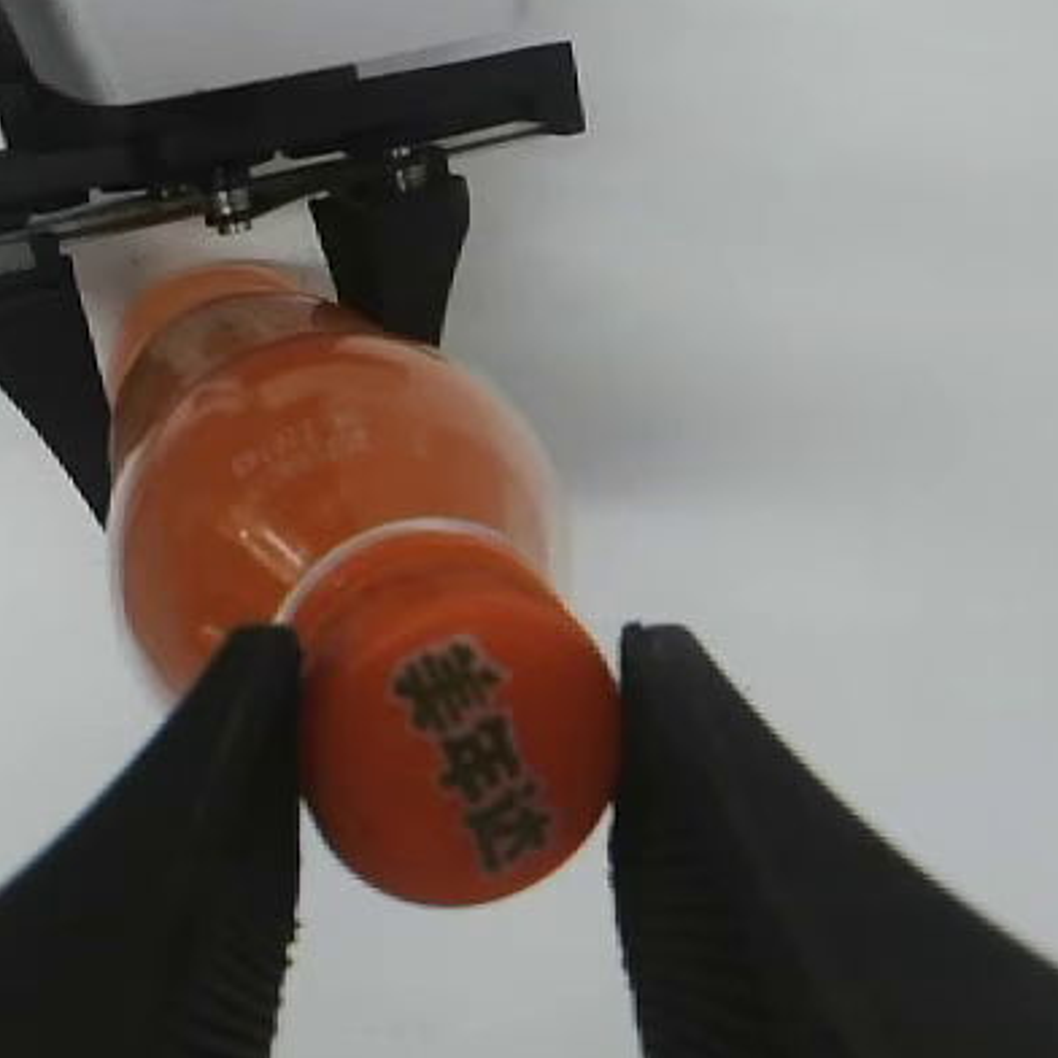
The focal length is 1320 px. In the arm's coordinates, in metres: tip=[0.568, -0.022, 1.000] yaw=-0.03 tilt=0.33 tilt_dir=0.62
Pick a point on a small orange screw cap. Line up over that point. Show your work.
Small orange screw cap: at (465, 757)
Spot straight below the gripper: (464, 733)
Error right in the image: about -0.004 m
Error up in the image: about 0.005 m
Image right, in the arm's axes = (cos(yaw), sin(yaw)) = (cos(-0.03), sin(-0.03)) = (1.000, -0.030)
Image up, in the arm's axes = (-sin(yaw), cos(yaw)) = (0.030, 1.000)
Move = error right * image right + error up * image up = -0.004 * (1.000, -0.030) + 0.005 * (0.030, 1.000) = (-0.004, 0.005) m
Target = tip + move = (0.568, -0.022) + (-0.004, 0.005) = (0.564, -0.017) m
Distance to move = sqrt((-0.004)^2 + 0.005^2) = 0.006 m
Lined up already (within 0.02 m)? 0.006 < 0.02, so yes
